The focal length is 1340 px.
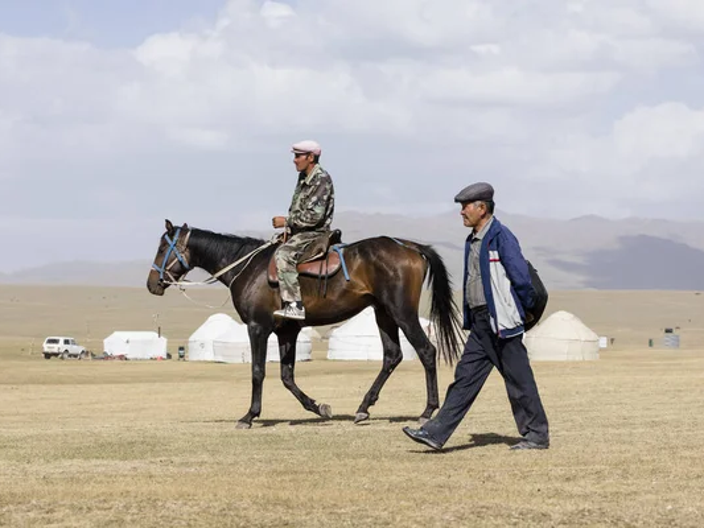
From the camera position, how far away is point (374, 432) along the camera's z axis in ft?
46.0

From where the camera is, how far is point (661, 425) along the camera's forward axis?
14.1 m

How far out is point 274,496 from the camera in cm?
916

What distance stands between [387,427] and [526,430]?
309cm

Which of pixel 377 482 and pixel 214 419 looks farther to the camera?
pixel 214 419

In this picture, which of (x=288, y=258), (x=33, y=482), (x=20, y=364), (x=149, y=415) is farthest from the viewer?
(x=20, y=364)

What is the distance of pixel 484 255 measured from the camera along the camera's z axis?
11.5 m

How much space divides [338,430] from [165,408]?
8.07 metres

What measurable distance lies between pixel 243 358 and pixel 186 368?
9.33 metres

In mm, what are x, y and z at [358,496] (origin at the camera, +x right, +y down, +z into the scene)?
(45, 1591, 9148)

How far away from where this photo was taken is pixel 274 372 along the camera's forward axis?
4928 centimetres

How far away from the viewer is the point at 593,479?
32.2 ft

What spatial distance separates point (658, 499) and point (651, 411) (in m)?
7.70

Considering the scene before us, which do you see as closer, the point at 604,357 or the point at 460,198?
the point at 460,198

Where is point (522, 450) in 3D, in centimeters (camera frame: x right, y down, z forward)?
(149, 164, 1173)

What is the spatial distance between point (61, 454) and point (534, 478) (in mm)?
4714

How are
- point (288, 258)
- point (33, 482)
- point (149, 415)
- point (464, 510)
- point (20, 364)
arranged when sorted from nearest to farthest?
point (464, 510) → point (33, 482) → point (288, 258) → point (149, 415) → point (20, 364)

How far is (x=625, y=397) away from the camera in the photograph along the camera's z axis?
63.9 ft

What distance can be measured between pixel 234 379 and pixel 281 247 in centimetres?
2991

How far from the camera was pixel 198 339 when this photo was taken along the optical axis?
70695mm

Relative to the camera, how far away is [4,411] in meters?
22.2

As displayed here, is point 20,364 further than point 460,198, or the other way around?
point 20,364

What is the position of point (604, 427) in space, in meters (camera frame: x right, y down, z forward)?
(2.65, 1.71, 14.06)
